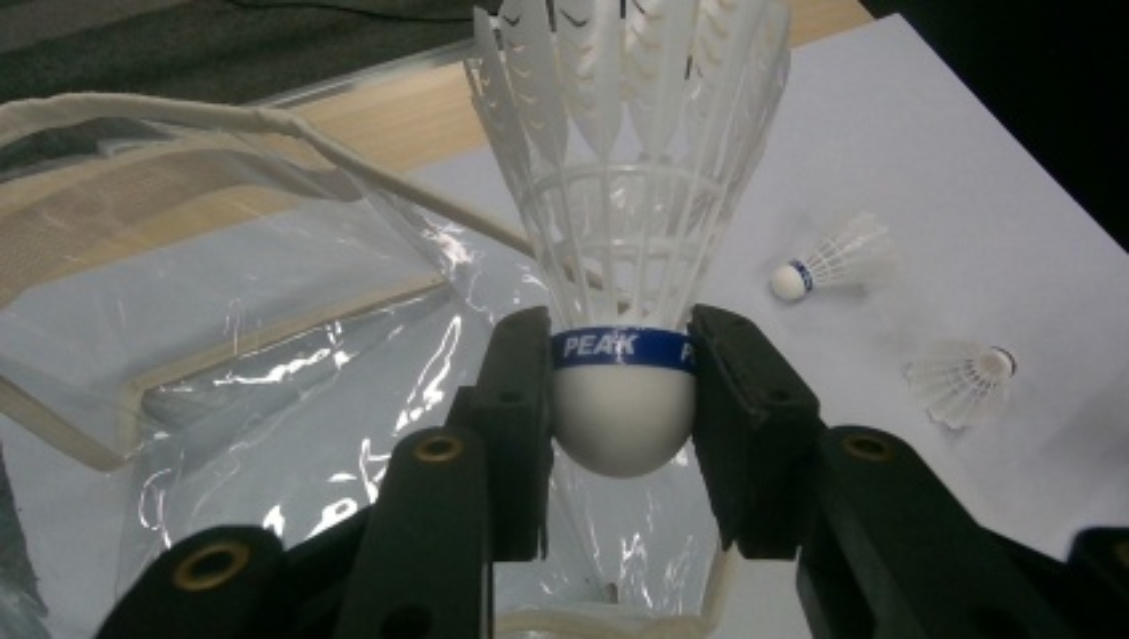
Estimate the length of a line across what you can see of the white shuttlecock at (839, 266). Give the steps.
Physical size ≈ 7.9 cm
Endpoints: (788, 299), (889, 235)
Apparent size = √((889 - 788)² + (299 - 235)²) = 120 px
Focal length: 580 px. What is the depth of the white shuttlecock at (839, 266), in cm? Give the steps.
Depth = focal length · physical size / apparent size = 580 · 7.9 / 120 = 38.2 cm
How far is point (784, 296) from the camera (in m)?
0.421
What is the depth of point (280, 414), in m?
0.338
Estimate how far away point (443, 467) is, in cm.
6.7
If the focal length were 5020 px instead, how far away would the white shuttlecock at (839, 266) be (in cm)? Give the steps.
Depth = focal length · physical size / apparent size = 5020 · 7.9 / 120 = 330.5 cm
